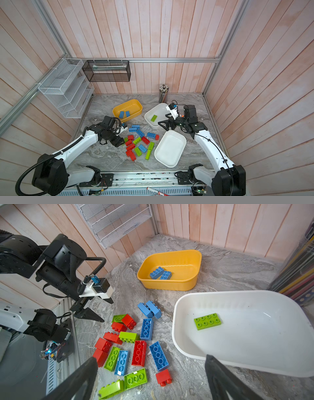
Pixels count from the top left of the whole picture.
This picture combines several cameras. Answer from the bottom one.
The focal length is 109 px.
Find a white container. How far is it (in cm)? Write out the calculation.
Location: (255, 339)
Edges: (239, 367), (252, 290)
Apparent size = √((252 − 239)² + (367 − 290)²) = 78 px
True size ≈ 17.0 cm
Distance = focal length × true size / apparent size = 109 × 17.0 / 78 = 23.8 cm
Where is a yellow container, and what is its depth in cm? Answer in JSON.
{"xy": [178, 259], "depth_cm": 47.9}
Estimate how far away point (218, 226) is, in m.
0.468
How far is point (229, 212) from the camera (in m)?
0.412
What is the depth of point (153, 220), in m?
0.751
